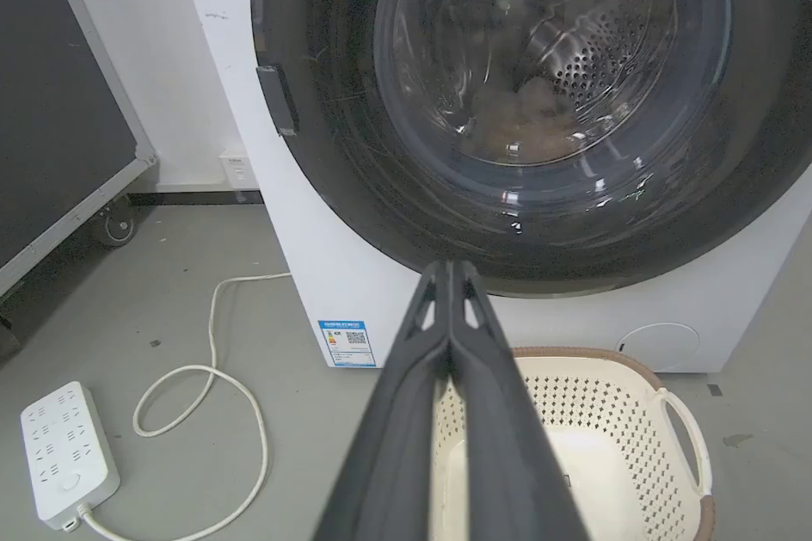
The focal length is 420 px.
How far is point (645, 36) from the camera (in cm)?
37.1
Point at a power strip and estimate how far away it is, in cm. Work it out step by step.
Position in the image: (74, 474)
Endpoints: (29, 470), (107, 443)
Span in pixels = sqrt((107 - 29)**2 + (470 - 443)**2) = 83 px
True span ~ 11.2 cm
Depth = focal length * true span / span in pixels = 420 * 11.2 / 83 = 56.7 cm
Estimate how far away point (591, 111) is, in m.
0.420
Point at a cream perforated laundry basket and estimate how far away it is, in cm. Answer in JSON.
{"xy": [601, 398], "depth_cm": 55.6}
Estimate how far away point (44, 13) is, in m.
0.778
